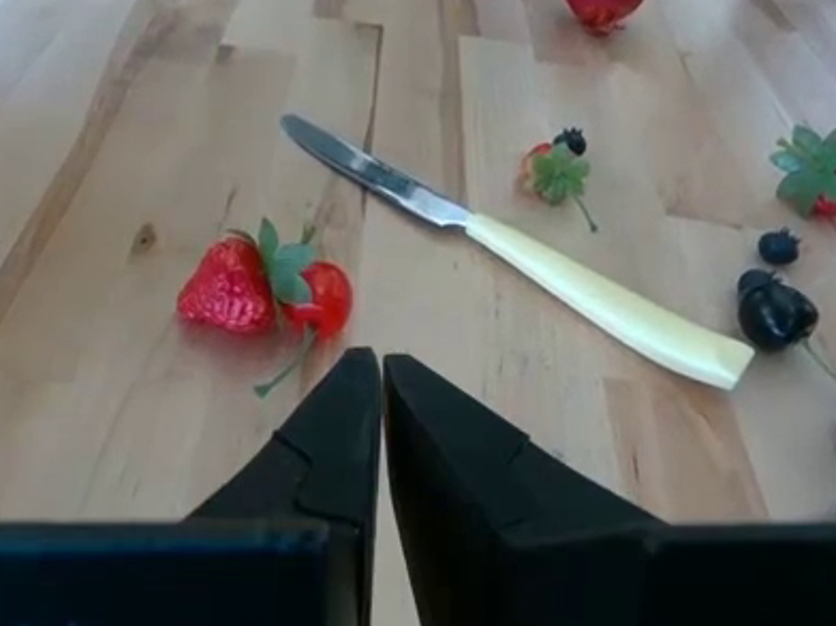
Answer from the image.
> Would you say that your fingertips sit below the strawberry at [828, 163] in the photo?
yes
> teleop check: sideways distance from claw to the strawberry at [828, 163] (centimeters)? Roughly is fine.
right: 21
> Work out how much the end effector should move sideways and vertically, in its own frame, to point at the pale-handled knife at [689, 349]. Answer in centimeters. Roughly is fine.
right: 12; down: 5
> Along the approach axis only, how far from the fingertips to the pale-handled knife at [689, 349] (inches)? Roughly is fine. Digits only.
4
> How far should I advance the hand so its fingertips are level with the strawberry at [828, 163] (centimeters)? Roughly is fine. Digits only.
20
